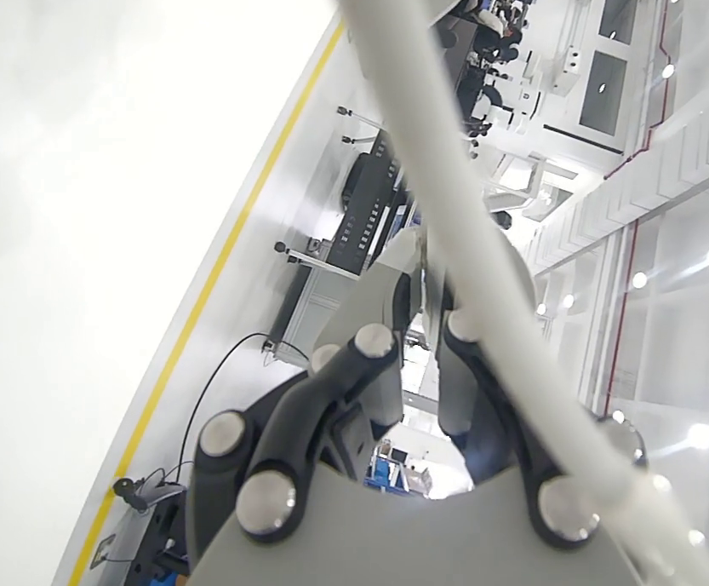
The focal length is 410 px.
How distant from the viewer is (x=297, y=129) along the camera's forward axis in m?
2.265

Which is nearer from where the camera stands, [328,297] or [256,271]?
[256,271]

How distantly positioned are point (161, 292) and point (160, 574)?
2519 mm

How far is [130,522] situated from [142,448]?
17.62 inches

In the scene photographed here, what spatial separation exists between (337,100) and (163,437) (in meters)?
2.199

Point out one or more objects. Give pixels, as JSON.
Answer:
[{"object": "thin metal strip", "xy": [433, 291]}]

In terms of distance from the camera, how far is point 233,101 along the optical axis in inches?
16.16

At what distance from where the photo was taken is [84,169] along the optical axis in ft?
0.945

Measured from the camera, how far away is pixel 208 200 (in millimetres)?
446

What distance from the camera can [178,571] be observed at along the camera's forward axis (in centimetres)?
224.9

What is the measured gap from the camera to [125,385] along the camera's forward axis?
1.456 ft

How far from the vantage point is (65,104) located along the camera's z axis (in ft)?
0.826

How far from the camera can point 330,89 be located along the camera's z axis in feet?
8.095

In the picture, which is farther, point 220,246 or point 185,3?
point 220,246

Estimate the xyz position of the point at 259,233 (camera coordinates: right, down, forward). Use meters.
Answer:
(-0.497, -0.326, 2.347)

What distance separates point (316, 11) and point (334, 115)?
2411mm

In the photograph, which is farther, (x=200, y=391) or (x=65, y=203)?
(x=200, y=391)

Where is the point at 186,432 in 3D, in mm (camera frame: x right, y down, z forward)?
(-883, 757, 2460)
